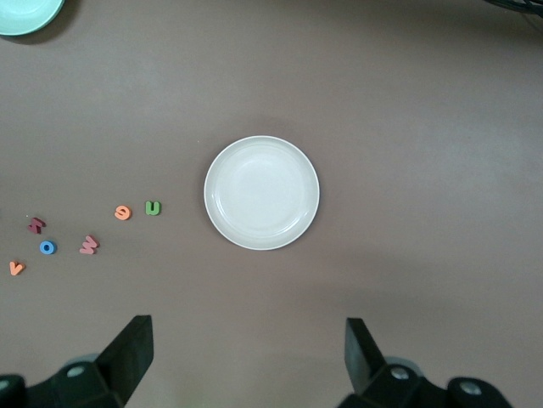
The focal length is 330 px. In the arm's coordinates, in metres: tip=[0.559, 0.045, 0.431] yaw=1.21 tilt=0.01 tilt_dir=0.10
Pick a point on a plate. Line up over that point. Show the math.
Plate: pixel (260, 189)
Spot straight below the gripper: (264, 209)
Error right in the picture ≈ -0.005 m
Error up in the picture ≈ 0.037 m
Picture right, in the arm's axes = (cos(yaw), sin(yaw)) = (cos(1.21), sin(1.21)) = (0.353, 0.936)
Picture up, in the arm's axes = (-sin(yaw), cos(yaw)) = (-0.936, 0.353)
Move = error right × picture right + error up × picture up = -0.005 × (0.353, 0.936) + 0.037 × (-0.936, 0.353) = (-0.036, 0.008) m
Goal = tip + move = (0.559, 0.045) + (-0.036, 0.008) = (0.523, 0.053) m
Length of the move = √((-0.036)² + 0.008²) = 0.037 m
Already lined up (within 0.02 m)? 0.037 ≥ 0.02, so no
